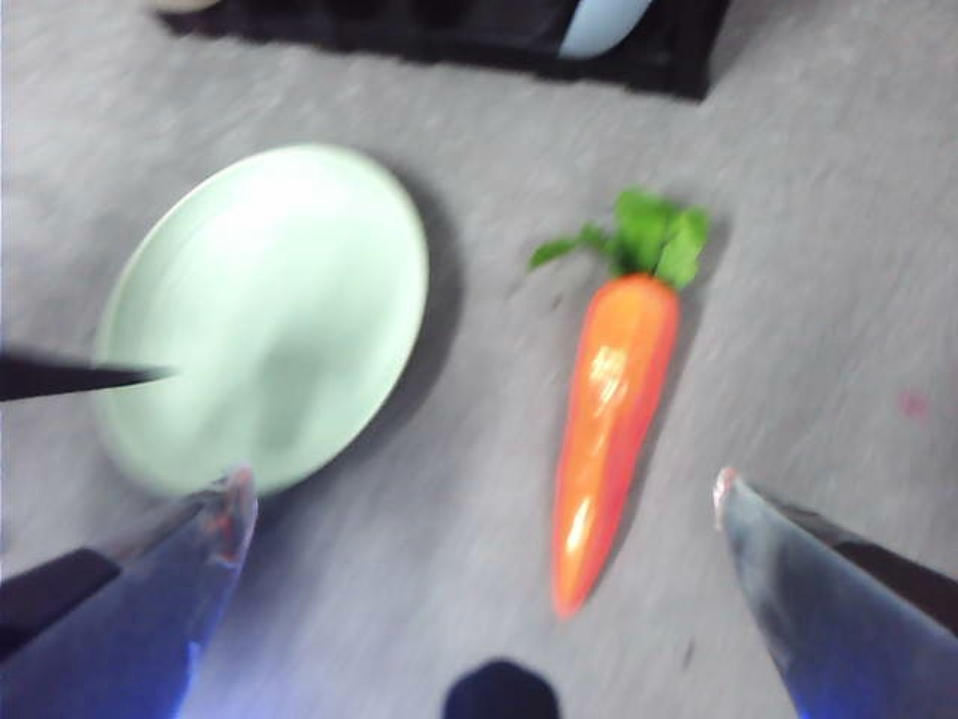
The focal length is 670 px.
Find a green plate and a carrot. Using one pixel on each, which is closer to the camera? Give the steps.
Green plate: at (274, 288), depth ≈ 39.8 cm
Carrot: at (630, 330), depth ≈ 28.7 cm
Comparison: 28.7 < 39.8
Closer: carrot
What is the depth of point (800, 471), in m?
0.28
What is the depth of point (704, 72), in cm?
34.2
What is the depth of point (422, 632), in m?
0.31
